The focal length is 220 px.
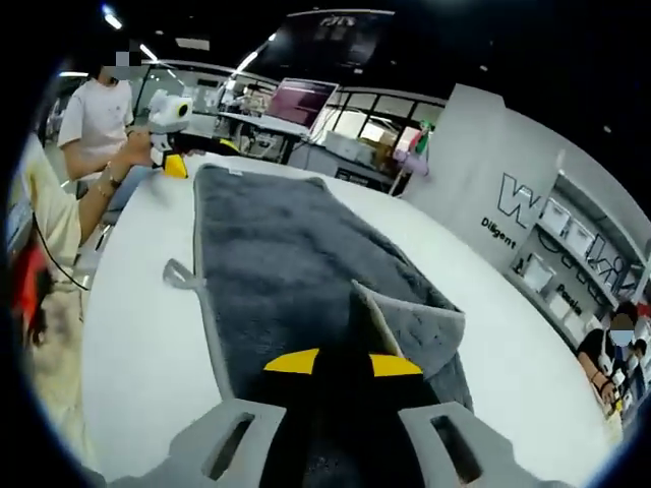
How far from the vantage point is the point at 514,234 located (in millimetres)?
1887

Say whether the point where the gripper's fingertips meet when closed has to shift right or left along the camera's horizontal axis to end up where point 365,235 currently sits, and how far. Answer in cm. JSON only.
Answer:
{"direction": "right", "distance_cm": 3.8}

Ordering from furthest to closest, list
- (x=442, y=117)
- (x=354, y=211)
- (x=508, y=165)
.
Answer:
1. (x=442, y=117)
2. (x=508, y=165)
3. (x=354, y=211)

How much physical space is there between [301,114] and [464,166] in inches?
92.64

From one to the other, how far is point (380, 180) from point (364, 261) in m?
2.53

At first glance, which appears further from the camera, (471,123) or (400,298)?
(471,123)

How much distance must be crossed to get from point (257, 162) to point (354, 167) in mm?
1901

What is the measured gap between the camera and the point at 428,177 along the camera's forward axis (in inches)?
100.41

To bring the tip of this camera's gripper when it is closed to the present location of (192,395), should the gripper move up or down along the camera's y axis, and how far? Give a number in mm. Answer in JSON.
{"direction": "down", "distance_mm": 28}

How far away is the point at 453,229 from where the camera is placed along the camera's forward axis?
2.47 meters

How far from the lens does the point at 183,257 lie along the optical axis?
0.556 ft

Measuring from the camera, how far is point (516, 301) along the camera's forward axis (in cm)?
55.6

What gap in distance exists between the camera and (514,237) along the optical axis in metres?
1.89

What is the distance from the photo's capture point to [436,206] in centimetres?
254.9

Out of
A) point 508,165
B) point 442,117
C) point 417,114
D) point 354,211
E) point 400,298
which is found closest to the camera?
point 400,298

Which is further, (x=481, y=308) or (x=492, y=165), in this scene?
(x=492, y=165)

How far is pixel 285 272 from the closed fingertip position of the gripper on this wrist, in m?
0.11

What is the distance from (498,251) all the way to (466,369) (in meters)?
2.56

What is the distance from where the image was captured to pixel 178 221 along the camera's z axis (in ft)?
0.68

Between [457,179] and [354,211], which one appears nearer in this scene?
[354,211]

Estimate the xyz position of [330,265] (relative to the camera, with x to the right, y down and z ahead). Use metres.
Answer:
(-0.010, 0.013, 0.257)

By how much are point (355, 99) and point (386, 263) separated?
5.62 meters

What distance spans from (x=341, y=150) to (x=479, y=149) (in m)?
1.76

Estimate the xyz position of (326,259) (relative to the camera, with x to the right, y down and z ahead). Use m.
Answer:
(-0.015, 0.006, 0.266)

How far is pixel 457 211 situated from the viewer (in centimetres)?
239.5

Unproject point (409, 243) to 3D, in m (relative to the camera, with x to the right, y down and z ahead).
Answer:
(0.168, -0.026, 0.491)

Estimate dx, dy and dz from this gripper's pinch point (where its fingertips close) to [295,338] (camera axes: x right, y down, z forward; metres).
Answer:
(-0.044, 0.008, 0.026)
